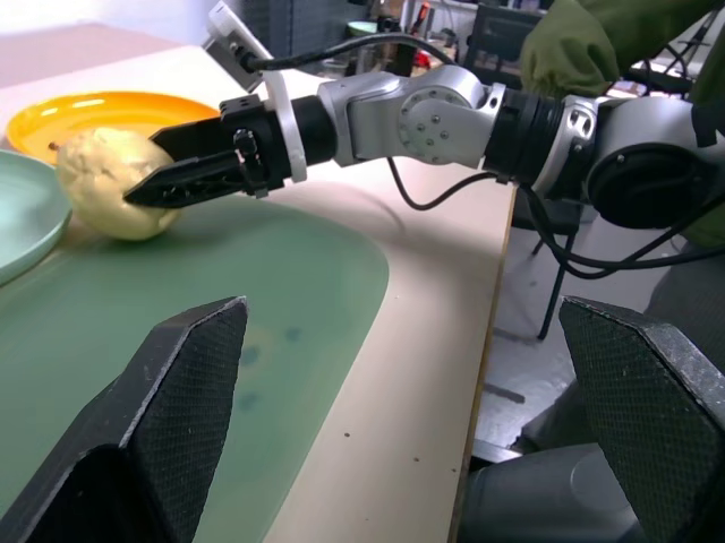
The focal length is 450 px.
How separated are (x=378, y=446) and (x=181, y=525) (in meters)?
0.170

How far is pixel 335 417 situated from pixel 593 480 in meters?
0.279

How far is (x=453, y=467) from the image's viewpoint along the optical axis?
0.733 ft

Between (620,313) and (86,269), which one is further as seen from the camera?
(86,269)

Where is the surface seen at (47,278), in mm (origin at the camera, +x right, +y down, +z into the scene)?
(-198, 4, 276)

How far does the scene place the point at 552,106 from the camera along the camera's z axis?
29.2 cm

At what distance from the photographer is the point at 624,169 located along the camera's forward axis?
0.882 ft

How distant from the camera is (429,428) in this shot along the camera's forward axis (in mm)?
240

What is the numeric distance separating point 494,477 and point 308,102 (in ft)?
1.321

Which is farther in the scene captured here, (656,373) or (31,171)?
(31,171)

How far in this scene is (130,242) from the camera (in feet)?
1.030

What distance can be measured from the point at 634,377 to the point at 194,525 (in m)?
0.077

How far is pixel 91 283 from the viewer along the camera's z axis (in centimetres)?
27.9

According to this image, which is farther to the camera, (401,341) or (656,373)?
(401,341)

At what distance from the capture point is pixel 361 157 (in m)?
0.335

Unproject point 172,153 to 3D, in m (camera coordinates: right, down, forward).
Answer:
(-0.133, -0.084, 0.312)

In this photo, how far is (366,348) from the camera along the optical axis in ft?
0.903

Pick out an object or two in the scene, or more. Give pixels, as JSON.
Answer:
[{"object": "mat", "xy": [244, 272]}]
